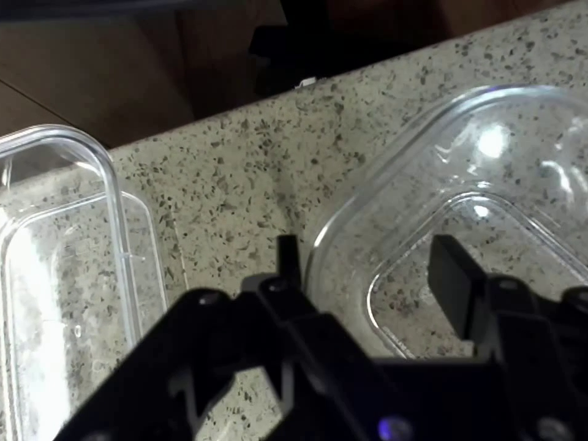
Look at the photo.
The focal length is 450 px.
Checking: how far is the spot at pixel x=122, y=68 from my camera right now? [inches] A rough figure will do.
Around 30 in
Checking: how far is the spot at pixel x=587, y=229 from my camera right now? [inches] A rough figure will do.
Around 9 in
Checking: how far is the spot at pixel x=77, y=172 from my camera right now? [inches] A rough figure will do.
Around 11 in
Checking: how far is the spot at pixel x=325, y=234 from my camera right now? [inches] A rough figure will do.
Around 10 in
Checking: how far is the spot at pixel x=378, y=70 from my camera right now? [inches] A rough figure will do.
Around 10 in
Checking: how far is the spot at pixel x=54, y=111 from my camera right now? [inches] A rough figure will do.
Around 21 in
